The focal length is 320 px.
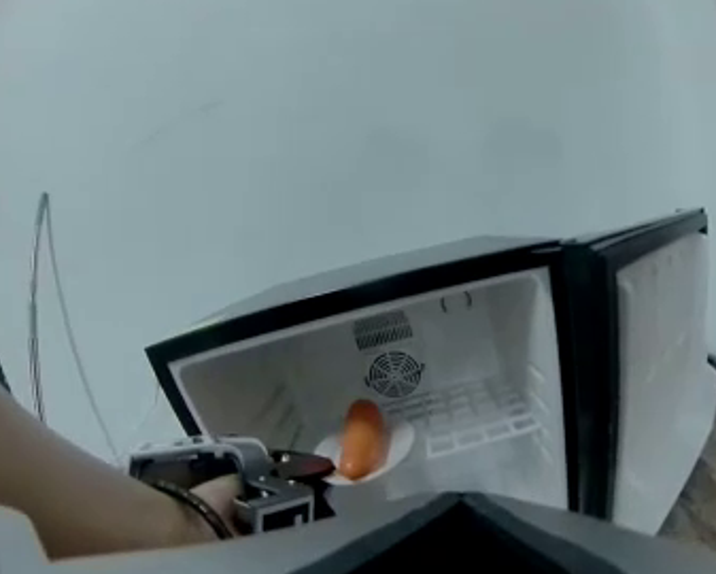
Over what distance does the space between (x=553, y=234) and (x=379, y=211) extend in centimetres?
33.9

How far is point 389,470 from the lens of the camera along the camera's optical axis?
338 millimetres

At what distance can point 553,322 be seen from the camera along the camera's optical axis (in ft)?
0.82

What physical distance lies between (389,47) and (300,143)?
0.25 meters

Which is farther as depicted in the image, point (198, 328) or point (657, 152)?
point (657, 152)

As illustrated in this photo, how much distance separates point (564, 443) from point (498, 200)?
0.44 metres

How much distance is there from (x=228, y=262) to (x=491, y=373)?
22.50 inches

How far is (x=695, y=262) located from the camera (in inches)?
11.51

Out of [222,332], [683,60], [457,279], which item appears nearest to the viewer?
[457,279]

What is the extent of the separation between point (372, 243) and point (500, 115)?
13.43 inches

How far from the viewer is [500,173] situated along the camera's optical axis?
21.53 inches

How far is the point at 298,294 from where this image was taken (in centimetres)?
33.2

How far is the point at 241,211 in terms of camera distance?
67.9 cm

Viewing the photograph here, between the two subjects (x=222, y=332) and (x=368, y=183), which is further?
(x=368, y=183)

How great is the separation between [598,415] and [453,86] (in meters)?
0.60

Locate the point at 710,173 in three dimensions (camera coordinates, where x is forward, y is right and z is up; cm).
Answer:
(38.7, 68.2, 27.3)

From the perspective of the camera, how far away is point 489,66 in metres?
0.52

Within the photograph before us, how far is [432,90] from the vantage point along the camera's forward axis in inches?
21.81

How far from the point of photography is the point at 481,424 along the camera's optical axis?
0.36 metres

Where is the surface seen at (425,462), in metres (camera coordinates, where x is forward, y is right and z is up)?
(0.341, 0.071, -0.208)

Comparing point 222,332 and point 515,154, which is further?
point 515,154

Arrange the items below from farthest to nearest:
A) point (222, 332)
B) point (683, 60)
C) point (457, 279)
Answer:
point (683, 60), point (222, 332), point (457, 279)

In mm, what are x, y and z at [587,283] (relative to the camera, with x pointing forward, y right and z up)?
(206, 174, 7)
